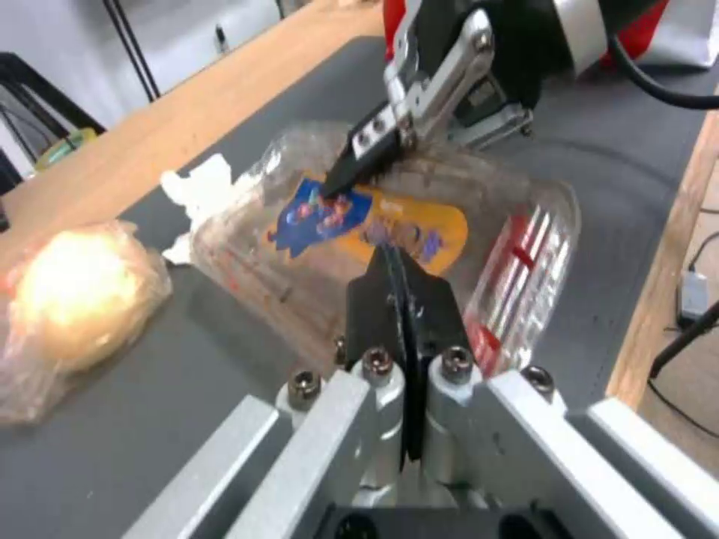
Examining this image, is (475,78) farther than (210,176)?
No

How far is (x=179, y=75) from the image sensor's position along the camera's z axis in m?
2.818

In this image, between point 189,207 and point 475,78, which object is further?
point 189,207

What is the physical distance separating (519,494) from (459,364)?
2.4 centimetres

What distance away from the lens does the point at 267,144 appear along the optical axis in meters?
0.362

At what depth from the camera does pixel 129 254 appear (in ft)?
0.756

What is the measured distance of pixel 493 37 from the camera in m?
0.138

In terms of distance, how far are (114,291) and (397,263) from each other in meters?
0.183

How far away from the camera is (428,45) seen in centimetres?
15.6

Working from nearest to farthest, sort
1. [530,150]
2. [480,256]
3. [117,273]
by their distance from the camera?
1. [480,256]
2. [117,273]
3. [530,150]

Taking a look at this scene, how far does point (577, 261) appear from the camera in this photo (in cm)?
19.0

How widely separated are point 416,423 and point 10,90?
2.797 metres

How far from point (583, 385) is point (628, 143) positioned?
15.2 centimetres

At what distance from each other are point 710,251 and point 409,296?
4.665 ft

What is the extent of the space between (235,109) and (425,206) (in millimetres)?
347

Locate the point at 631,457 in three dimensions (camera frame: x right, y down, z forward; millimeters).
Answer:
(50, 26, 66)

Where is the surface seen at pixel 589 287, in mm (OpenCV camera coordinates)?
(115, 6, 179)

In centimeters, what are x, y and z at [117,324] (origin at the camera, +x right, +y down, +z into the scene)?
(-14.5, 2.4, 21.6)

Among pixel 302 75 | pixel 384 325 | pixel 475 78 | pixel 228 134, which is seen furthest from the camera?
pixel 302 75

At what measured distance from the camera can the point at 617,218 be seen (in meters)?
0.201

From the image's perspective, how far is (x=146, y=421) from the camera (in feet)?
0.632

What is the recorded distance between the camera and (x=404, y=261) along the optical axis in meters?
0.132
